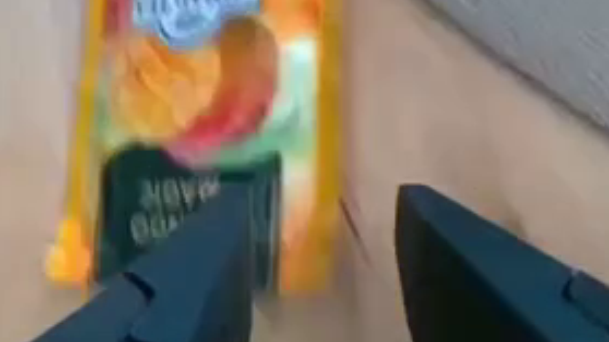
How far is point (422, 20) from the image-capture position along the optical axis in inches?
5.03

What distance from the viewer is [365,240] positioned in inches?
4.94

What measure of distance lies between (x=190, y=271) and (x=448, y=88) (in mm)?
66

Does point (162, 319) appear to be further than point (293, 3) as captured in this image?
No

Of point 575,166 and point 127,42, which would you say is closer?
point 575,166

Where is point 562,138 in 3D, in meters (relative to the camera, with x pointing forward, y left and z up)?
(0.115, -0.041, 0.005)

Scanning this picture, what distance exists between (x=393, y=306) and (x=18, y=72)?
0.353ft

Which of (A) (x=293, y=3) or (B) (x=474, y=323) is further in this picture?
(A) (x=293, y=3)

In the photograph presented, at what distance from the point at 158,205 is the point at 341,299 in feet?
0.133

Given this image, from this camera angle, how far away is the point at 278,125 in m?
0.132

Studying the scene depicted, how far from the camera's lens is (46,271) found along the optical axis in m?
0.154

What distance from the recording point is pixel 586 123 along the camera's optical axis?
0.114 m

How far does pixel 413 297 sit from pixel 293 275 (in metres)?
0.033

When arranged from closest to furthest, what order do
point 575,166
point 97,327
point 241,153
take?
point 97,327 < point 575,166 < point 241,153

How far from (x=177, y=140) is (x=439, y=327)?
70 mm

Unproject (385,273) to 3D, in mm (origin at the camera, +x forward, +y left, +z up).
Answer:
(123, -13, -17)

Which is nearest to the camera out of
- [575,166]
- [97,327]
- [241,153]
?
[97,327]

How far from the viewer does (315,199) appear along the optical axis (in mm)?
127

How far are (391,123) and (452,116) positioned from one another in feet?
0.036

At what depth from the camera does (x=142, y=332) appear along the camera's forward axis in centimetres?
6.3

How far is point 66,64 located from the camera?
6.41 inches

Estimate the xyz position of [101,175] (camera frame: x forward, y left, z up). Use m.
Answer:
(0.147, 0.042, -0.001)

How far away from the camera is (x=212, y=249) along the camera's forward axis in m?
0.081
